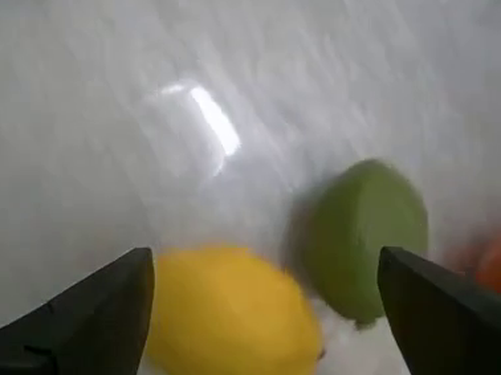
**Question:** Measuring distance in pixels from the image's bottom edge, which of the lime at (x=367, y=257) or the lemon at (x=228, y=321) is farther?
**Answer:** The lime.

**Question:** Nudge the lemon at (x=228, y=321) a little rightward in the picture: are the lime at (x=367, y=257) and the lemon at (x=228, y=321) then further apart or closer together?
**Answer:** Closer together.

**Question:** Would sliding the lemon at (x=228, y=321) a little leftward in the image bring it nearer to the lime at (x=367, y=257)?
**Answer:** No.

